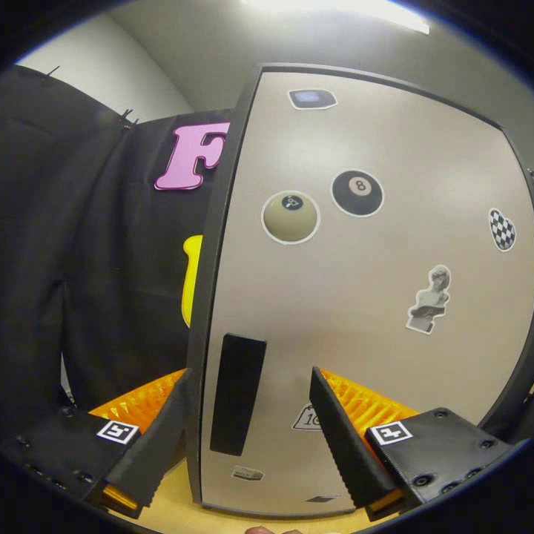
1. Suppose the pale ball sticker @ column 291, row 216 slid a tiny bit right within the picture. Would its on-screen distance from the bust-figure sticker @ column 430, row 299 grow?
No
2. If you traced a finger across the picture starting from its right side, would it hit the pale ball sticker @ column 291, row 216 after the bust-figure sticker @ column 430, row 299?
Yes
